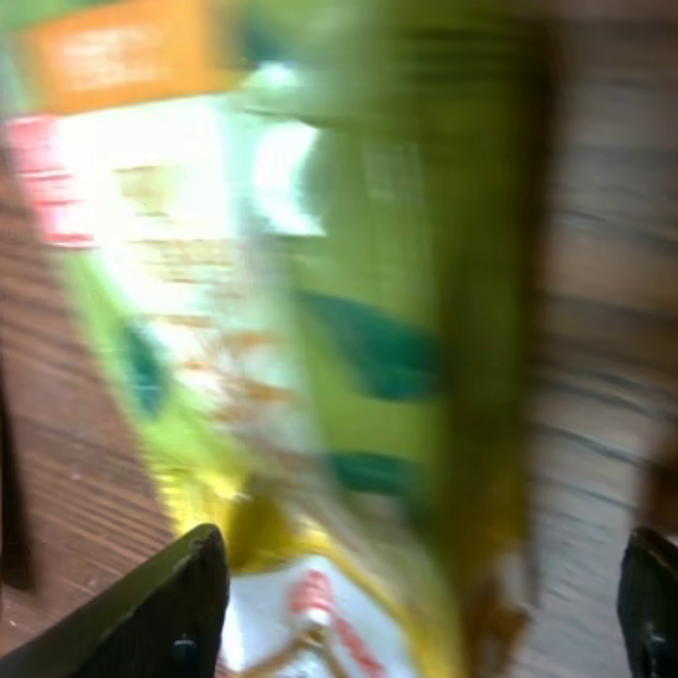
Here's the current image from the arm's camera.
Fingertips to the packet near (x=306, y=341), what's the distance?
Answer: I'd put it at 4.1cm.
